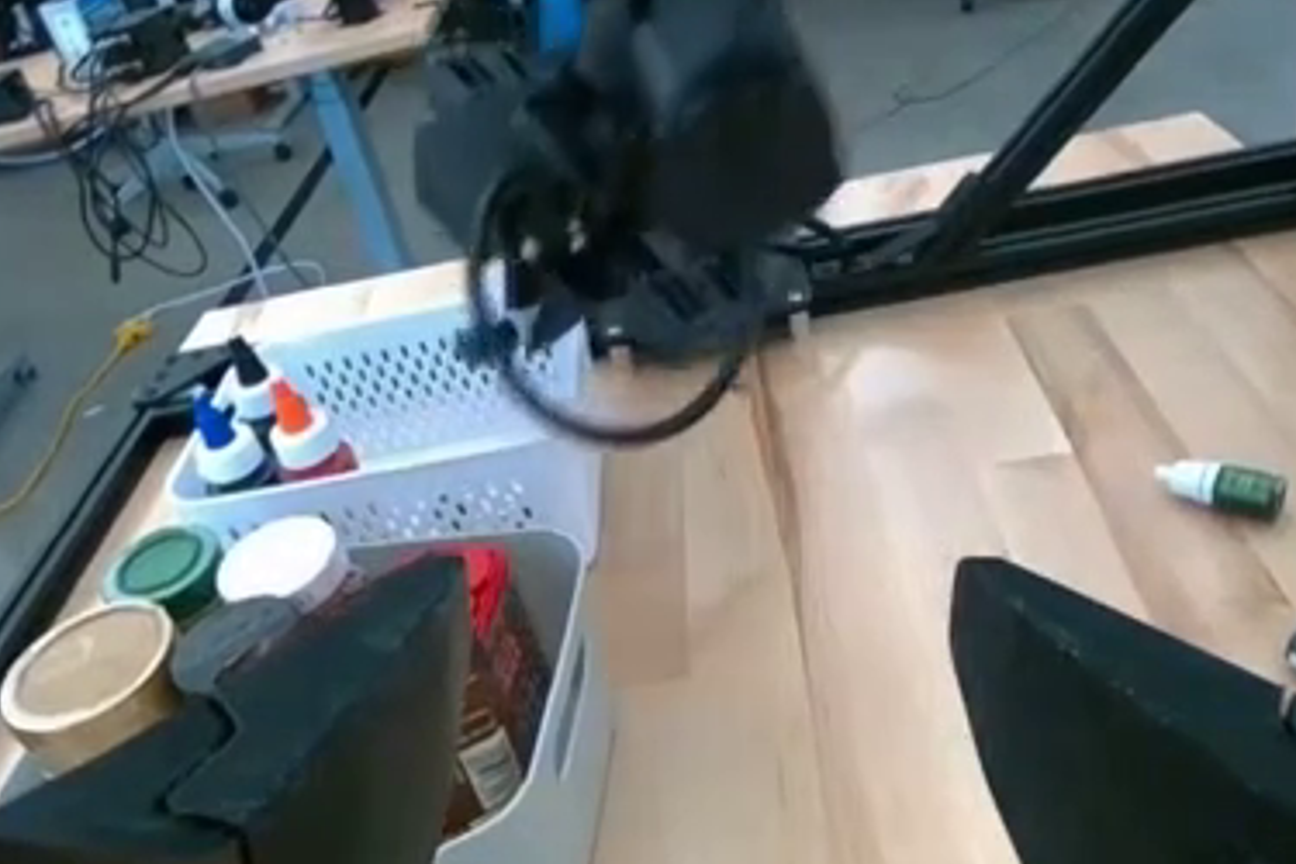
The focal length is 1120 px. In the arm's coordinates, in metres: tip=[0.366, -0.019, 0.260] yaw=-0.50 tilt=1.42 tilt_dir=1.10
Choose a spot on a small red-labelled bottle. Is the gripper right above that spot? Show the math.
Small red-labelled bottle: pixel (312, 451)
Where the gripper would land: below the picture
Gap right in the picture ≈ -0.183 m
Gap up in the picture ≈ 0.344 m
Picture right, in the arm's axes = (cos(yaw), sin(yaw)) = (cos(-0.50), sin(-0.50)) = (0.878, -0.479)
Picture up, in the arm's axes = (-sin(yaw), cos(yaw)) = (0.479, 0.878)
Move = gap right × picture right + gap up × picture up = -0.183 × (0.878, -0.479) + 0.344 × (0.479, 0.878) = (0.004, 0.390) m
Target = tip + move = (0.366, -0.019) + (0.004, 0.390) = (0.370, 0.371) m
Length of the move = √(0.004² + 0.390²) = 0.390 m
Lined up (within 0.02 m)? 0.390 ≥ 0.02, so no
